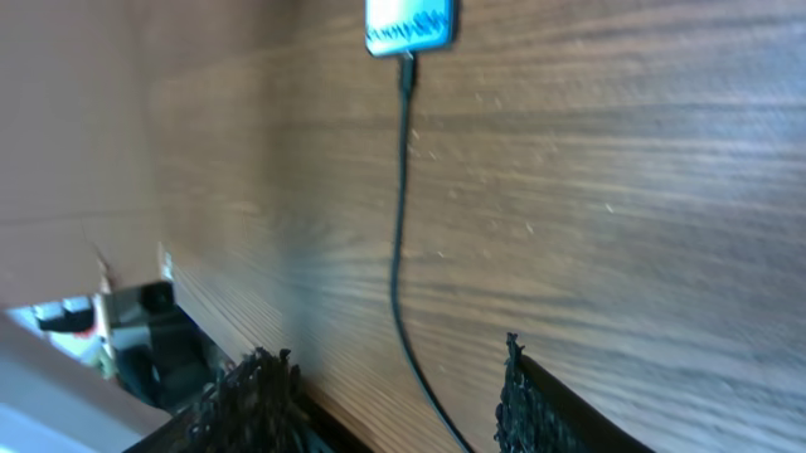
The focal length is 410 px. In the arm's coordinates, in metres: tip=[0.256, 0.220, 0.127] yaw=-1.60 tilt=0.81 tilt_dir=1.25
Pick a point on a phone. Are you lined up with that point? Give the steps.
Phone: pixel (409, 24)
Going straight down, the gripper lands at: (613, 254)
Offset right in the image ~ -0.126 m
Offset up in the image ~ 0.119 m
Image right, in the arm's axes = (cos(yaw), sin(yaw)) = (cos(-1.60), sin(-1.60)) = (-0.029, -1.000)
Image up, in the arm's axes = (-sin(yaw), cos(yaw)) = (1.000, -0.029)
Move = offset right * image right + offset up * image up = -0.126 * (-0.029, -1.000) + 0.119 * (1.000, -0.029) = (0.123, 0.123) m
New position = tip + move = (0.256, 0.220) + (0.123, 0.123) = (0.379, 0.343) m
Distance to move = sqrt(0.123**2 + 0.123**2) = 0.174 m
Lined up (within 0.02 m)? 0.174 >= 0.02, so no
